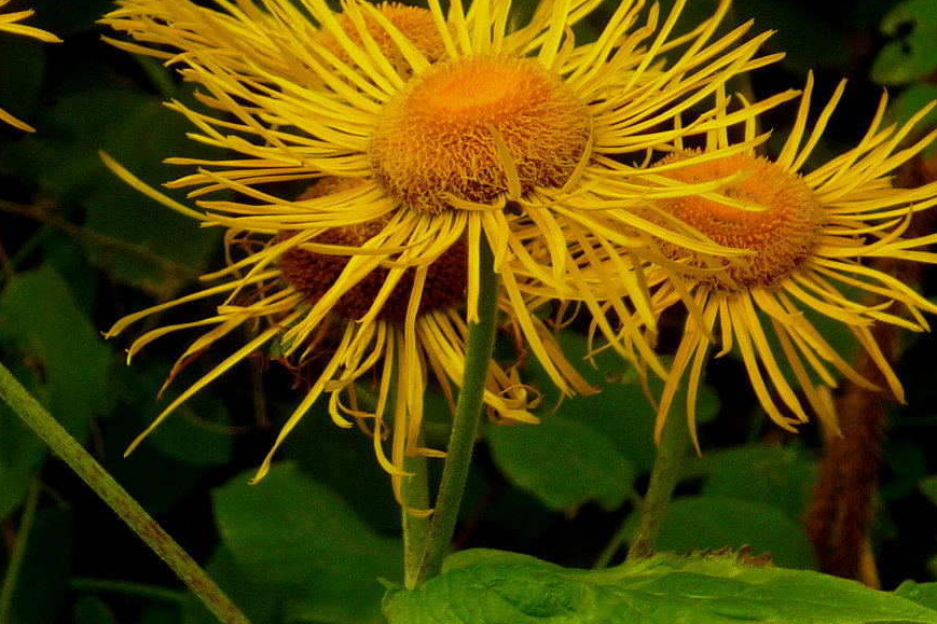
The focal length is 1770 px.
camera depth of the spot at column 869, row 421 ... 0.301 m
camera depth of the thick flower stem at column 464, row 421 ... 0.202 m
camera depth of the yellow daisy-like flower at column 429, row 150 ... 0.210 m
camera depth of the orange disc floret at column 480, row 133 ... 0.208 m
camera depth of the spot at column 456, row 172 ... 0.207 m
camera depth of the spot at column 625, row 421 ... 0.311 m
